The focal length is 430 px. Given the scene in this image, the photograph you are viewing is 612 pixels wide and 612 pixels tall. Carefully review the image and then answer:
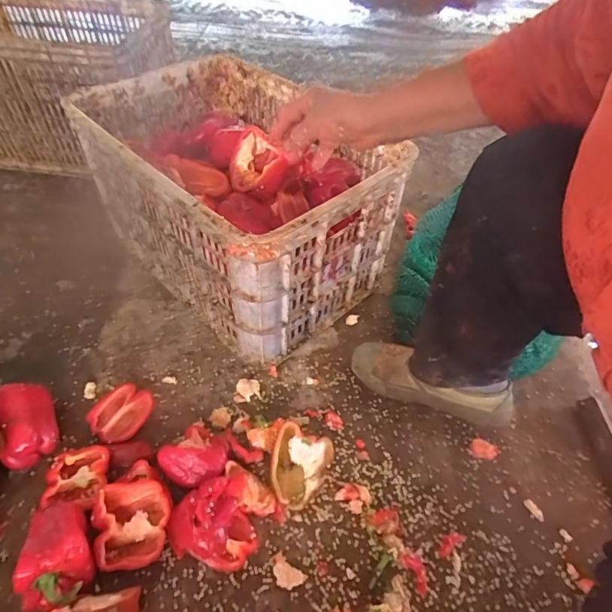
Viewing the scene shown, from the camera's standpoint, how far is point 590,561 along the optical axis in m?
0.56

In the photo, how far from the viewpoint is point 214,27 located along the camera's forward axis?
1.87m

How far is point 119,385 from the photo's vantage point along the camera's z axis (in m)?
0.68

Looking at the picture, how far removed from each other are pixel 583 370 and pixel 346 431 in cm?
44.7

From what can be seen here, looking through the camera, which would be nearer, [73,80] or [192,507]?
[192,507]

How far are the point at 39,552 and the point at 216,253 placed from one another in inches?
15.62

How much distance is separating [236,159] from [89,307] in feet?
1.28

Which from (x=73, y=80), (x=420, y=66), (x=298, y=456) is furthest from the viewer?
(x=420, y=66)

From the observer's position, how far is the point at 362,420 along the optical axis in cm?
67.8

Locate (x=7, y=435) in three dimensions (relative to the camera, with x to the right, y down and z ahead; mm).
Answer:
(-394, 171, 569)

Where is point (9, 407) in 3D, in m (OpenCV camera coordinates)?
(-0.397, 0.135, 0.577)

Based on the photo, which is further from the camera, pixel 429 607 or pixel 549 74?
pixel 429 607

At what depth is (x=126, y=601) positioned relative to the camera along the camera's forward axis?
1.513ft

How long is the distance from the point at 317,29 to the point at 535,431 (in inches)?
84.21

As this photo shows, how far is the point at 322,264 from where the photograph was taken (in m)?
0.66

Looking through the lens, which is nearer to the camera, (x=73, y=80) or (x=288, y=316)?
(x=288, y=316)

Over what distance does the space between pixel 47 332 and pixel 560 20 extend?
826 mm

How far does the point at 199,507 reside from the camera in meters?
0.52

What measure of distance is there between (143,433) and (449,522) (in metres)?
0.45

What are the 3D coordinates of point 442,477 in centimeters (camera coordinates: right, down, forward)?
(19.8, 24.8, 62.4)

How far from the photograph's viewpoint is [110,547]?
0.53 meters

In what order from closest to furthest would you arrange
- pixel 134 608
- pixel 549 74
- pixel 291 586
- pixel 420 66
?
1. pixel 549 74
2. pixel 134 608
3. pixel 291 586
4. pixel 420 66

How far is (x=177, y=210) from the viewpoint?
0.59 metres
